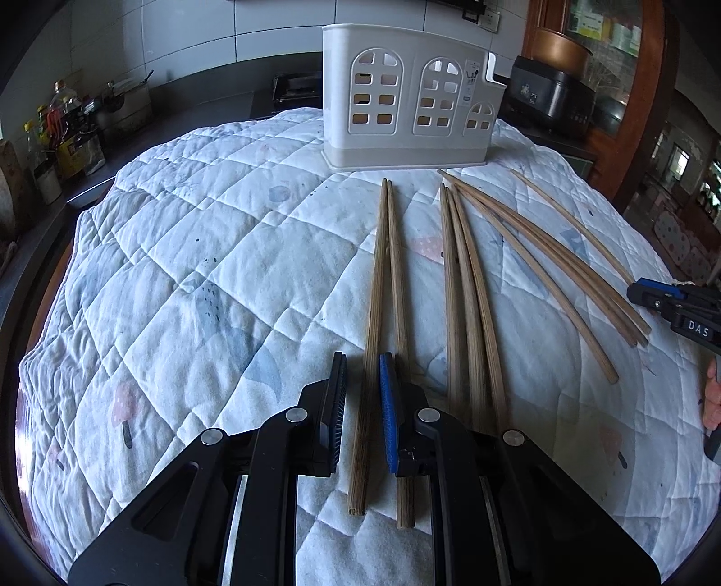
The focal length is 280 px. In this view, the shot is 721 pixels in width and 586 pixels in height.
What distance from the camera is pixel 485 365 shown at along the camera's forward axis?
0.126 metres

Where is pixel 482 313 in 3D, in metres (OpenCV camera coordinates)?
(0.066, 0.012, 0.144)

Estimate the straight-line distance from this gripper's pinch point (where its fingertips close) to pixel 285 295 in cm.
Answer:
5.8

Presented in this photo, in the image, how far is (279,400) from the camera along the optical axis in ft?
0.373

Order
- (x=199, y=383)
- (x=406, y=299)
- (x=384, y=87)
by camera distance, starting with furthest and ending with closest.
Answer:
1. (x=384, y=87)
2. (x=406, y=299)
3. (x=199, y=383)

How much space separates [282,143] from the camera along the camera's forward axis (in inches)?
11.46

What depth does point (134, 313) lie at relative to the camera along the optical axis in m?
0.136

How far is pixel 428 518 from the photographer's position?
0.083 meters

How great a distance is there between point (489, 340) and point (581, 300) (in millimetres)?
106

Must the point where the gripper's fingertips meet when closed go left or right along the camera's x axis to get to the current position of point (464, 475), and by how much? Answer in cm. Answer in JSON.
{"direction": "right", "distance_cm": 2.2}

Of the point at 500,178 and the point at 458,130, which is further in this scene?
the point at 500,178

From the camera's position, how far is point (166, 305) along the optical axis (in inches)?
5.56

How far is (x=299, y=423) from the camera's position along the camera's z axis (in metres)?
0.070

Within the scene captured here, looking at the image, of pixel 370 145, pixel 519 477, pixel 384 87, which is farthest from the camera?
pixel 370 145

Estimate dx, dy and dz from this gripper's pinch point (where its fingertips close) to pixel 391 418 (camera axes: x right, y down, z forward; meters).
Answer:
(0.008, 0.003, -0.054)

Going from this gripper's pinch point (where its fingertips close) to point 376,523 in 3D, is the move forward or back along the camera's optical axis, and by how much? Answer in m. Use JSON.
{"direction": "back", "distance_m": 0.048}

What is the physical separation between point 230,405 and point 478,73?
32.5cm

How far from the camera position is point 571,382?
122 millimetres

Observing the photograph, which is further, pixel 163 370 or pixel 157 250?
pixel 157 250

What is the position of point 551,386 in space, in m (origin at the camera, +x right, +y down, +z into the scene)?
(0.103, 0.052, 0.121)

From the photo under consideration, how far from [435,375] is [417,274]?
6.5cm

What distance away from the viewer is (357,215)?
0.201 m

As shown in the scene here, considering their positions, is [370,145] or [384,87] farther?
[370,145]

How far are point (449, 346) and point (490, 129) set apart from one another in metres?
0.267

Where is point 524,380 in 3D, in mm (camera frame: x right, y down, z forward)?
(85, 47, 124)

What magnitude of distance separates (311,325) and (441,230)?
0.120 m

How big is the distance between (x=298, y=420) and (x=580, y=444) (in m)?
0.146
